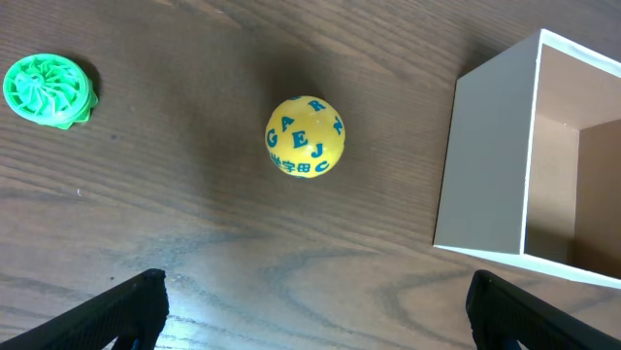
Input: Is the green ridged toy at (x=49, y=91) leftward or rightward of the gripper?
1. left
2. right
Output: 1. left
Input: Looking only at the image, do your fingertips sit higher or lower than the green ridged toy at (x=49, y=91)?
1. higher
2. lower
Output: 2. lower
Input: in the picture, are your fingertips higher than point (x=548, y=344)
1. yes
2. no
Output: 1. yes
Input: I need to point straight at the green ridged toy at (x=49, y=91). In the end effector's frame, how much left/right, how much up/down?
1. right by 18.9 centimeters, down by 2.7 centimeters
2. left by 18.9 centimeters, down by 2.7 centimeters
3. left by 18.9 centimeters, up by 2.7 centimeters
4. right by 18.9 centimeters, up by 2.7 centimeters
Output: 3. left by 18.9 centimeters, up by 2.7 centimeters
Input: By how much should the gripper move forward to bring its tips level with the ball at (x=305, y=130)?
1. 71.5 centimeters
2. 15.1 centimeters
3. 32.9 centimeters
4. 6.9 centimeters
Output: 2. 15.1 centimeters
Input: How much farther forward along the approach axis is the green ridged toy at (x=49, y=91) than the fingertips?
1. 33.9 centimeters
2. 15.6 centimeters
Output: 2. 15.6 centimeters
